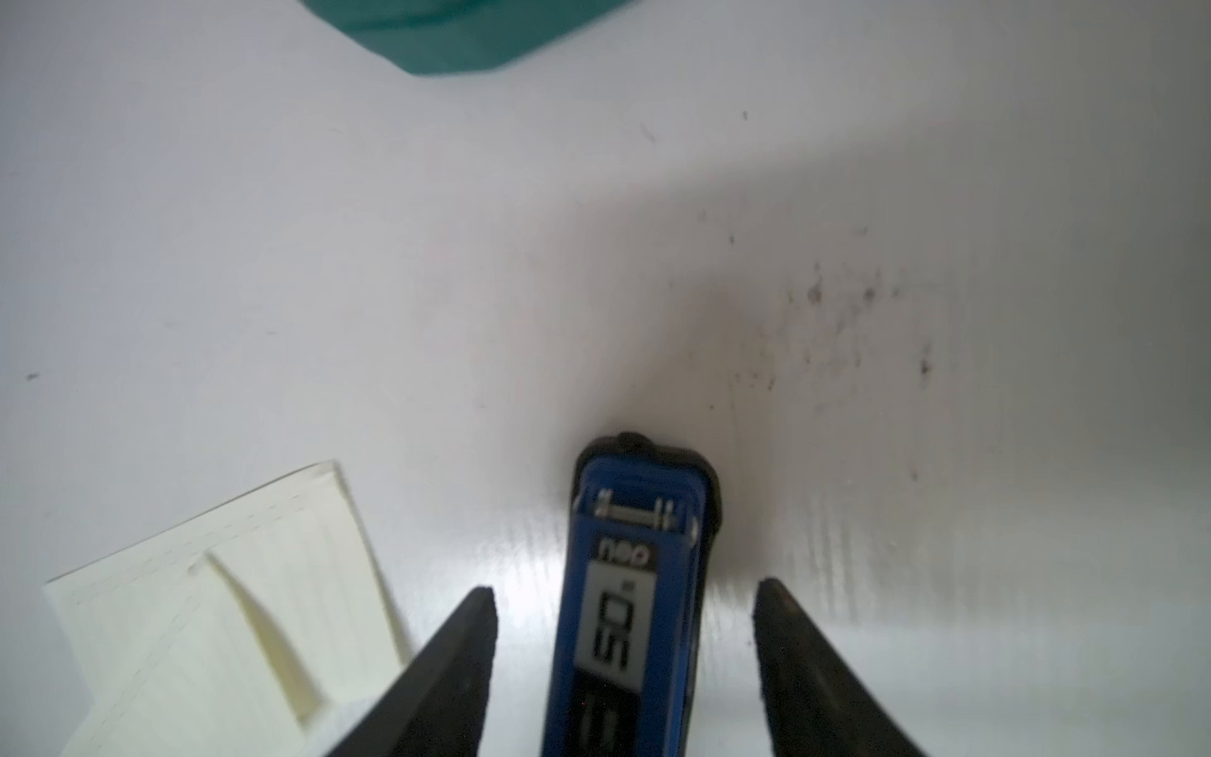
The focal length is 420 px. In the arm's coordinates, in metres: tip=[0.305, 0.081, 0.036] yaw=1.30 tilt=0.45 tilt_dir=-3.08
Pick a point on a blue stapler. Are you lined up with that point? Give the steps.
Blue stapler: pixel (630, 624)
Spot straight below the gripper: (620, 603)
Error right in the image: about 0.002 m
Error up in the image: about -0.004 m
Image right, in the arm's axes = (cos(yaw), sin(yaw)) = (cos(1.30), sin(1.30)) = (0.267, 0.964)
Image up, in the arm's axes = (-sin(yaw), cos(yaw)) = (-0.964, 0.267)
Move = error right * image right + error up * image up = 0.002 * (0.267, 0.964) + (-0.004) * (-0.964, 0.267) = (0.004, 0.001) m
New position = tip + move = (0.305, 0.081) + (0.004, 0.001) = (0.309, 0.082) m
Length of the move = sqrt(0.004^2 + 0.001^2) = 0.004 m
Lined up (within 0.02 m)? 0.004 < 0.02, so yes
